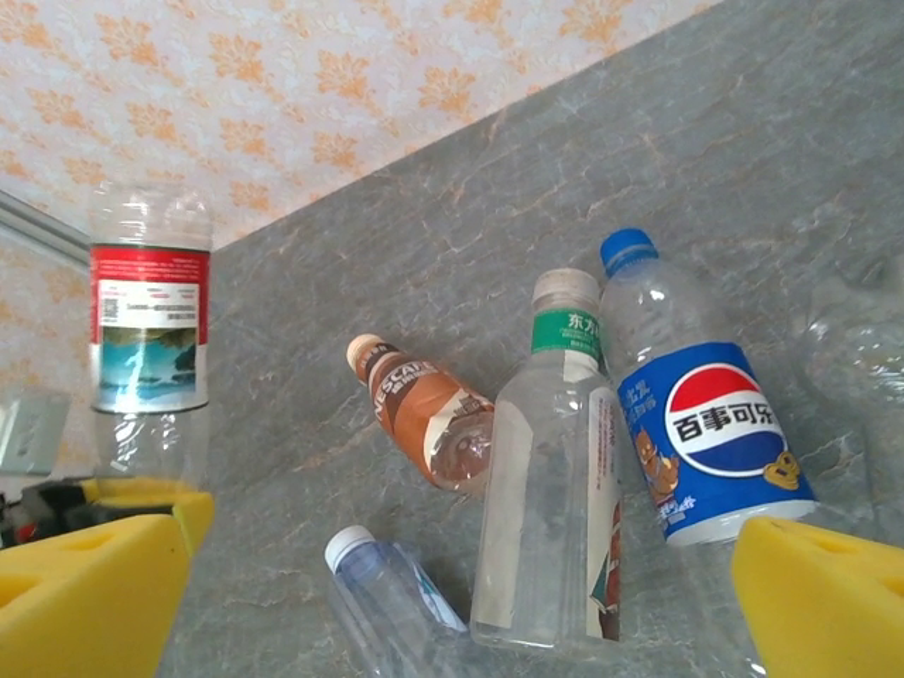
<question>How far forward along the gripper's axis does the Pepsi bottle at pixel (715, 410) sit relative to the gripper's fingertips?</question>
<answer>Only counting the approach direction, the Pepsi bottle at pixel (715, 410) is forward of the fingertip plane by 13.1 centimeters.</answer>
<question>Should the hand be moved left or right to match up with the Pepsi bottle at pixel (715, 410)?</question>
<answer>To grasp the Pepsi bottle at pixel (715, 410), the jaws have to slide right.</answer>
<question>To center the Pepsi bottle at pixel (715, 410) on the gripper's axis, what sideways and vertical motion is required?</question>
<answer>To line the gripper up with the Pepsi bottle at pixel (715, 410) in its own frame, it should move 11.1 centimeters to the right and 6.1 centimeters down.</answer>
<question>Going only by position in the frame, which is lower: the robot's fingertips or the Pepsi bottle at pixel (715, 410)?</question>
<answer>In the frame, the robot's fingertips appear lower than the Pepsi bottle at pixel (715, 410).</answer>
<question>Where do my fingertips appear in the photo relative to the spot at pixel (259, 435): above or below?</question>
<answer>In the photo, the fingertips are below the spot at pixel (259, 435).</answer>
